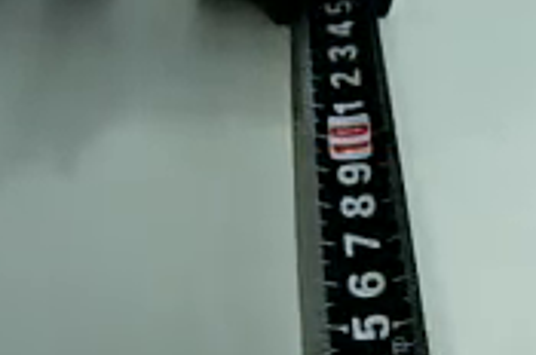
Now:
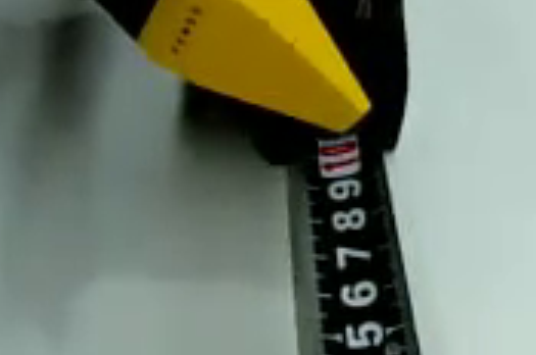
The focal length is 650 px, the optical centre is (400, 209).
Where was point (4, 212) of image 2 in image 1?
[28, 73]
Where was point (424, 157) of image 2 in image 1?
[417, 27]
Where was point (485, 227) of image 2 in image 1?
[469, 84]
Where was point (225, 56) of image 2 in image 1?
out of view
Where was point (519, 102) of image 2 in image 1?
out of view
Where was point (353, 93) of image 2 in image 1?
out of view
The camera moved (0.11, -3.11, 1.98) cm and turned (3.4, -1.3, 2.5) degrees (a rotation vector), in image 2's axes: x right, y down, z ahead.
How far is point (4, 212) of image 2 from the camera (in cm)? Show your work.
Match in image 1: (28, 73)
Lens distortion: too large to triangulate
Depth ≈ 18.1 cm
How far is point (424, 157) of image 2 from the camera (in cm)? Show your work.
Match in image 1: (417, 27)
Lens distortion: too large to triangulate
Depth ≈ 18.0 cm
